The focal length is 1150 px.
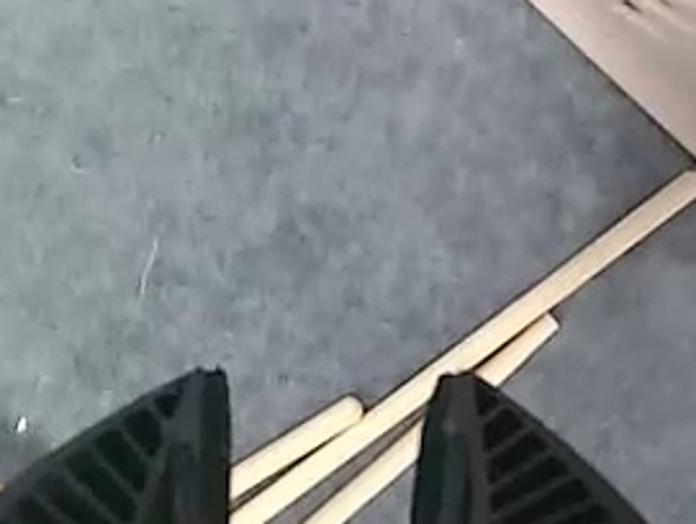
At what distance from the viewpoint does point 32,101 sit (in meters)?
0.244

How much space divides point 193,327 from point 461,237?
6.2 centimetres

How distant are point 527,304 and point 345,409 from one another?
46mm

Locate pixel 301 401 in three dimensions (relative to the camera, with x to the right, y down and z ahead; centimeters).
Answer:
(-1.0, 3.1, 25.5)

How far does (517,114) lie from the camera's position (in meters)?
0.253

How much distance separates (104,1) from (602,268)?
0.403 ft

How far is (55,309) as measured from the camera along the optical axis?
0.248 meters

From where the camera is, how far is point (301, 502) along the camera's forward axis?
25.6 centimetres

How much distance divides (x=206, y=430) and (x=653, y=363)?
6.34 inches

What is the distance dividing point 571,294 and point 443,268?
29 mm

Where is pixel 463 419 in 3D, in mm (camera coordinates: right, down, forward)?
(12, 17, 123)

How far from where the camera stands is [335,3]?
247mm

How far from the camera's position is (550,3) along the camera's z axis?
24.4cm

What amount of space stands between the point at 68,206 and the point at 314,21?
6.6 centimetres

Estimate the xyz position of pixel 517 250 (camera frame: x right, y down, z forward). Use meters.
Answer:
(0.037, -0.003, 0.256)

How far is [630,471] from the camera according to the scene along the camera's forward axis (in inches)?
10.35

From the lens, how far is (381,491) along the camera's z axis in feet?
0.847

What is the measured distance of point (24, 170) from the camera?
0.245m
